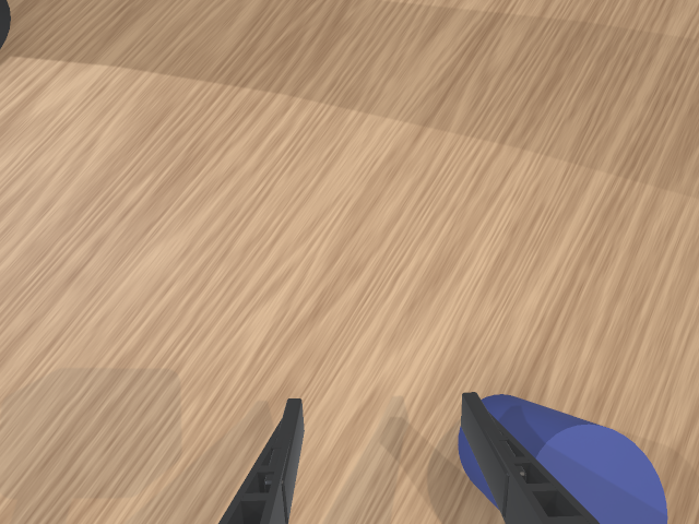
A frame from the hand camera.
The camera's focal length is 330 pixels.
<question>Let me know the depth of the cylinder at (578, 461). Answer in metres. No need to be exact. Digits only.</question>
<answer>0.12</answer>
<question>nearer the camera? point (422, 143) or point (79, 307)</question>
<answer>point (79, 307)</answer>
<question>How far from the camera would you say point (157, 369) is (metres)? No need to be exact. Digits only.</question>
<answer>0.17</answer>
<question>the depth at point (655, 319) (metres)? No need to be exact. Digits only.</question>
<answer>0.20</answer>
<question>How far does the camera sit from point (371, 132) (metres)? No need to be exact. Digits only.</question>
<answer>0.21</answer>
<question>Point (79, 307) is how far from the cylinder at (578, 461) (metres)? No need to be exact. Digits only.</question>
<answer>0.24</answer>
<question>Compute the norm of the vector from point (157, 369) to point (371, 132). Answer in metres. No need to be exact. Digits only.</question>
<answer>0.18</answer>
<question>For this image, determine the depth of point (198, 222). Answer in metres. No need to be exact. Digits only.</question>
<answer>0.19</answer>
